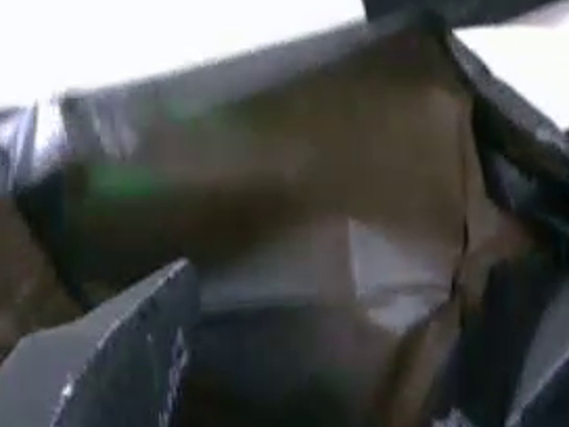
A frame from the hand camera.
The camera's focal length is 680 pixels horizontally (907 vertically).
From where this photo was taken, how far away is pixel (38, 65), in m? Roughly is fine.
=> Approximately 0.73m.
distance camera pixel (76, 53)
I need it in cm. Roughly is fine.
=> Around 70cm.
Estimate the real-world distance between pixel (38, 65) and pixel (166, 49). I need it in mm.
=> Around 149mm, point to point.
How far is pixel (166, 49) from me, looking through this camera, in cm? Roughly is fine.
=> Somewhere near 65cm.
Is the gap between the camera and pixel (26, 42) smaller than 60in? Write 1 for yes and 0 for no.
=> 1
